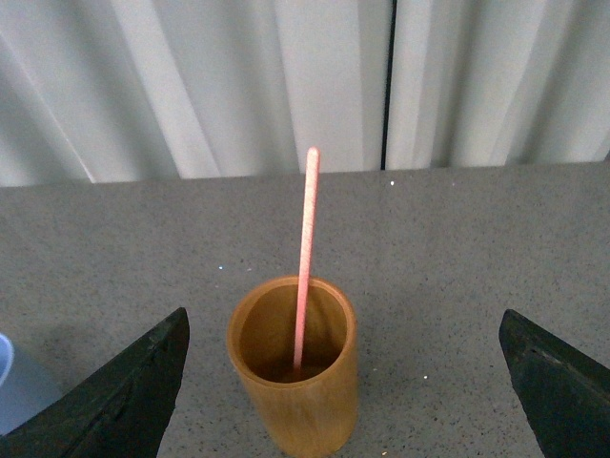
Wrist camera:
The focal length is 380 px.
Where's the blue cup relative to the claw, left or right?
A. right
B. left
B
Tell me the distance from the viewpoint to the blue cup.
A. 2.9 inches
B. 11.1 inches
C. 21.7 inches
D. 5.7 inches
B
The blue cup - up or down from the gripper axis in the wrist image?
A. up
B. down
B
